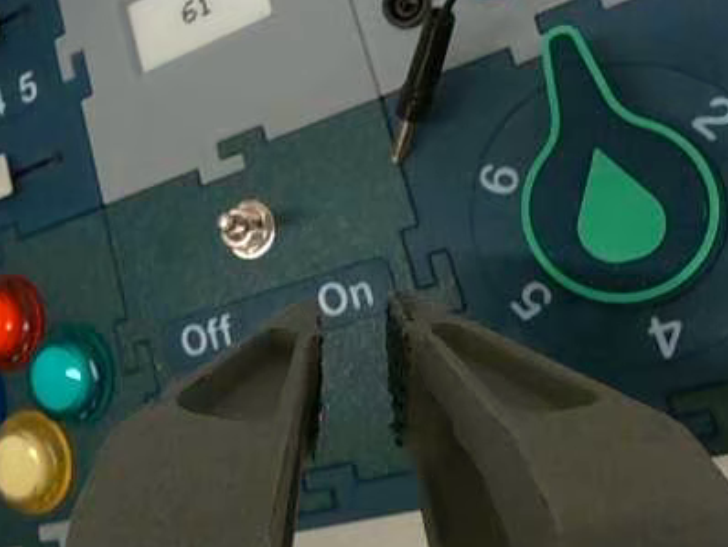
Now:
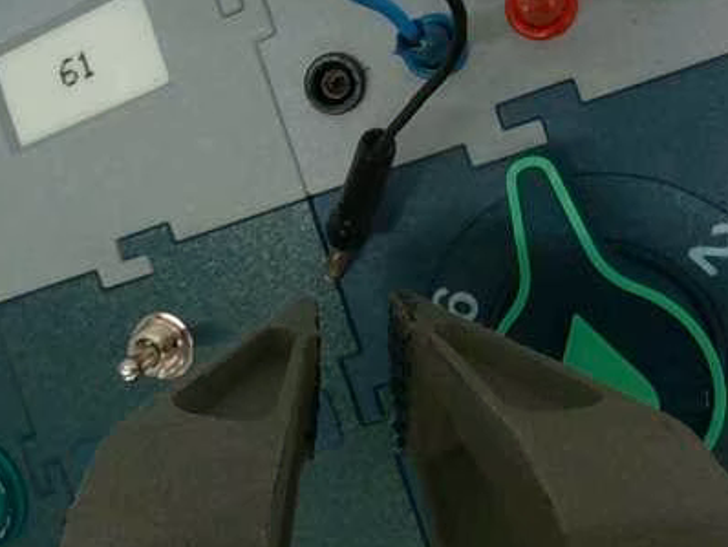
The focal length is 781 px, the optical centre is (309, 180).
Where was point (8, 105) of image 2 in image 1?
[136, 39]
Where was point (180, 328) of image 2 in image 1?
[265, 212]
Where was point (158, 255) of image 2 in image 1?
[251, 153]
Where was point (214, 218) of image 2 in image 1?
[301, 119]
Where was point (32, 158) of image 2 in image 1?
[151, 81]
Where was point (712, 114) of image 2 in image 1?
[707, 12]
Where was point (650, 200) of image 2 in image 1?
[659, 82]
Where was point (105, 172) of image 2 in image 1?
[212, 88]
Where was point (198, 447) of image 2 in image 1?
on the gripper
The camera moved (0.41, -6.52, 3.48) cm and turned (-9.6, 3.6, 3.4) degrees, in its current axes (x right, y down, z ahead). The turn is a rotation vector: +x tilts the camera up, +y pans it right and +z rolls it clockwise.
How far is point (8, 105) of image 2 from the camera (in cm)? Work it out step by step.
Match in image 1: (136, 39)
Lens distortion: small
Without the rotation = (136, 39) rotated by (9.6, -3.6, -3.4) degrees = (62, -92)
Disparity in y = -92 - 105 = -197 px
Pixels from centre = -92 - 180 = -272 px
Depth = (focal length * move down - pixels from centre * move ahead) / disparity = (781 * (-6.52) - (-272) * 3.48) / (-197) = (-5092.12 - (-946.56)) / (-197) = -4145.56 / (-197) = 21.0 cm
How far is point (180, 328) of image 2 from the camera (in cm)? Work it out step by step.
Match in image 1: (265, 212)
Lens distortion: small
Without the rotation = (265, 212) rotated by (9.6, -3.6, -3.4) degrees = (213, 85)
Disparity in y = 85 - 328 = -243 px
Pixels from centre = 85 - 180 = -95 px
Depth = (focal length * move down - pixels from centre * move ahead) / disparity = (781 * (-6.52) - (-95) * 3.48) / (-243) = (-5092.12 - (-330.6)) / (-243) = -4761.52 / (-243) = 19.6 cm
